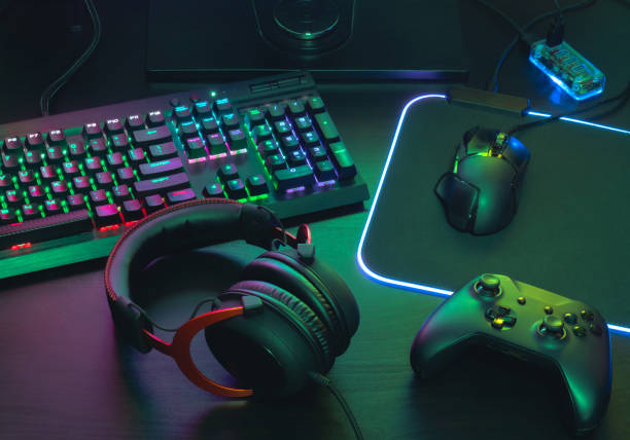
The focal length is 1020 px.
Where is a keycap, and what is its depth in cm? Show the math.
Location: (162, 184)
Endpoints: (135, 189), (187, 179)
Apparent span = √((187 - 135)² + (189 - 179)²) = 53 px
Physical span ≈ 4.7 cm
Distance = focal length × physical span / apparent span = 1020 × 4.7 / 53 = 90.5 cm
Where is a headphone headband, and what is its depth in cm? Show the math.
Location: (179, 240)
Endpoints: (107, 293), (253, 205)
Apparent span = √((253 - 107)² + (293 - 205)²) = 170 px
Physical span ≈ 14.3 cm
Distance = focal length × physical span / apparent span = 1020 × 14.3 / 170 = 85.8 cm
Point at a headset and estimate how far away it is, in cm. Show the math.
Location: (251, 312)
Endpoints: (117, 244), (346, 346)
Apparent span = √((346 - 117)² + (346 - 244)²) = 251 px
Physical span ≈ 18.8 cm
Distance = focal length × physical span / apparent span = 1020 × 18.8 / 251 = 76.4 cm
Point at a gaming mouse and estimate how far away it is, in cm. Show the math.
Location: (483, 181)
Endpoints: (465, 231), (500, 132)
Apparent span = √((500 - 465)² + (231 - 132)²) = 105 px
Physical span ≈ 9.4 cm
Distance = focal length × physical span / apparent span = 1020 × 9.4 / 105 = 91.3 cm
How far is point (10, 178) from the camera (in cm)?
88.6
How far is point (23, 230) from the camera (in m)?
0.853
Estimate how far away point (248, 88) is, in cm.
99.5
